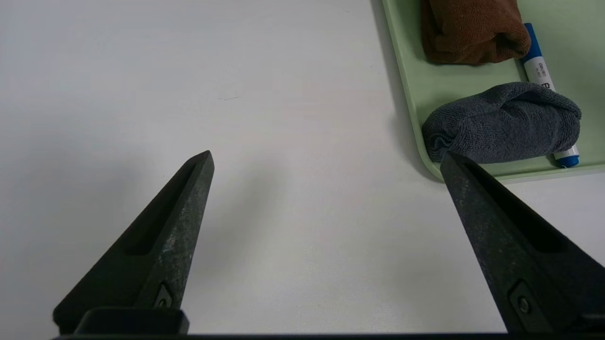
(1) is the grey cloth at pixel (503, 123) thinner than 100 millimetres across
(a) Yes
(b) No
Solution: a
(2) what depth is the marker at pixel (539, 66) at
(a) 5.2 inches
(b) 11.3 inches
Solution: b
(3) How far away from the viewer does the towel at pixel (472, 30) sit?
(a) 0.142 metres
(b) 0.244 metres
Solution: b
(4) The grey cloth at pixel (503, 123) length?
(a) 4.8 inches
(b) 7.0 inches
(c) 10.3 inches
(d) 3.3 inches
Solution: a
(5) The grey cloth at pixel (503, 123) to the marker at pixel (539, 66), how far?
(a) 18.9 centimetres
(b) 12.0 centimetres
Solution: b
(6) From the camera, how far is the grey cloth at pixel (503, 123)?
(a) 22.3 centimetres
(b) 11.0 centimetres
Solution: a
